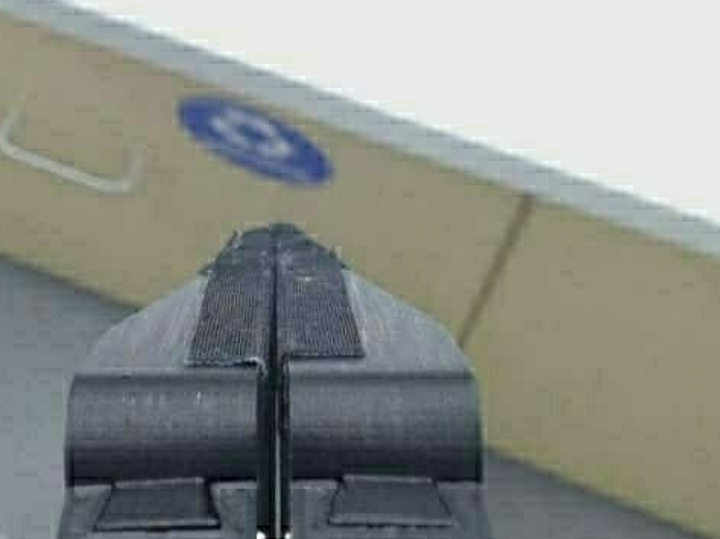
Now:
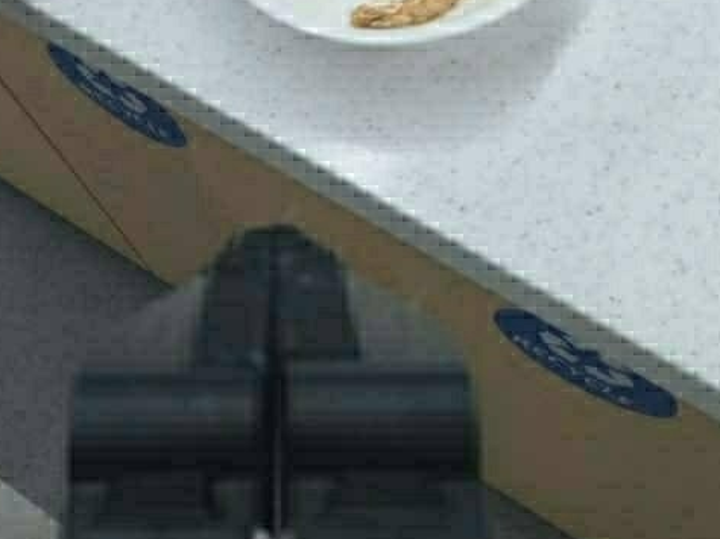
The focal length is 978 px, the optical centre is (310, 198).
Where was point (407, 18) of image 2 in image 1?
out of view
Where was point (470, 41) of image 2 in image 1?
out of view
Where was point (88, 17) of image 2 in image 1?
out of view
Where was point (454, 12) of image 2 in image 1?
out of view
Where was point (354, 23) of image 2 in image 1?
out of view
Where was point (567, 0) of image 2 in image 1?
out of view
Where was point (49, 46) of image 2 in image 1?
out of view
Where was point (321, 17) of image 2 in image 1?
out of view
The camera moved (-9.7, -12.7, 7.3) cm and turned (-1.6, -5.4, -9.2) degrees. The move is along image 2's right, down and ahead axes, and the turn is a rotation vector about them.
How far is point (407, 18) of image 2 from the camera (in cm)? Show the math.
Same point in image 1: out of view, so can't triangulate
Depth ≈ 37.3 cm
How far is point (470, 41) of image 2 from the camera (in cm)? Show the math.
Same point in image 1: out of view, so can't triangulate
Depth ≈ 36.9 cm
